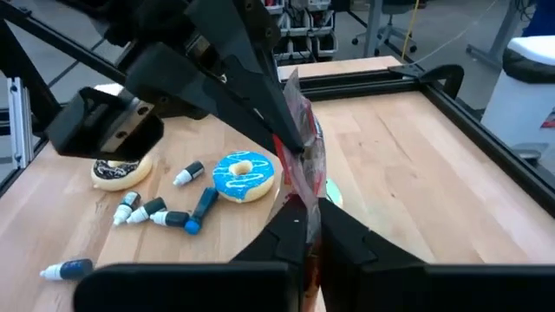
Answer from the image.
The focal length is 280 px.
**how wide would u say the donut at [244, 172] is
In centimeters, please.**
8.2

